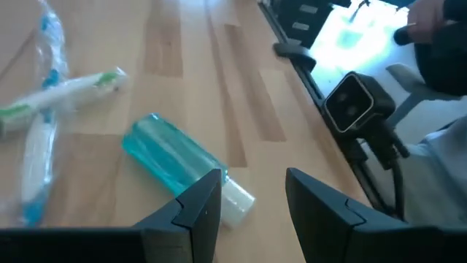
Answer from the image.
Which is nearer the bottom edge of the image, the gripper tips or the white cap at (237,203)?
the white cap at (237,203)

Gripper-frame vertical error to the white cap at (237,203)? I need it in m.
0.028 m down

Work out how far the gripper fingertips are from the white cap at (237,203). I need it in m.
roughly 0.033 m

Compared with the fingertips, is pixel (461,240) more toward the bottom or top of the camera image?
bottom

